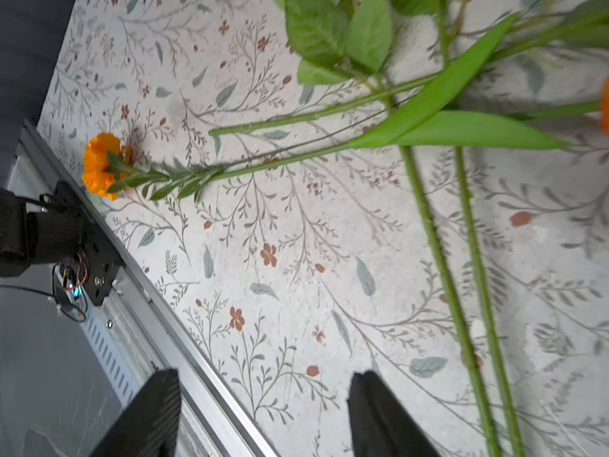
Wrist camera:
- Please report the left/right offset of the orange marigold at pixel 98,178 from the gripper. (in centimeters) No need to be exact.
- 19 centimeters left
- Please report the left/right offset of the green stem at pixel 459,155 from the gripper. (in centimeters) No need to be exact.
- 11 centimeters right
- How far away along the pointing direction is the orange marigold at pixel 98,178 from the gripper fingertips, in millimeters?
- 289 millimeters
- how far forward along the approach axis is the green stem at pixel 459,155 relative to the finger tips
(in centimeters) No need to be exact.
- 13 centimeters
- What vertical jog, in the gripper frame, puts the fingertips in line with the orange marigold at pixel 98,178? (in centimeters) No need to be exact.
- 8 centimeters down
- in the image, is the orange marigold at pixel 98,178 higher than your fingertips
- yes
